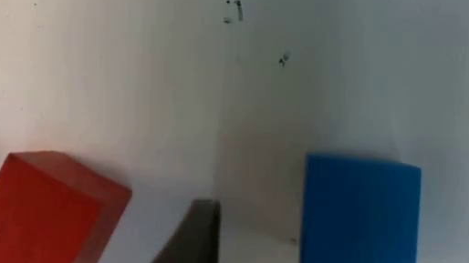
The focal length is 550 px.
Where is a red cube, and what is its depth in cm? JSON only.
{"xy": [44, 225], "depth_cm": 24.8}
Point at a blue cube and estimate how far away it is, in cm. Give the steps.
Pixel: (362, 202)
Edge pixels: (303, 214), (417, 224)
Span in pixels = sqrt((417 - 303)^2 + (224 - 214)^2) = 114 px
Physical span: about 4.8 cm
Depth = focal length * physical span / span in pixels = 550 * 4.8 / 114 = 23.2 cm
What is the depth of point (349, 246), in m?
0.24
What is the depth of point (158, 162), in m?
0.30
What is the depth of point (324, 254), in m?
0.24
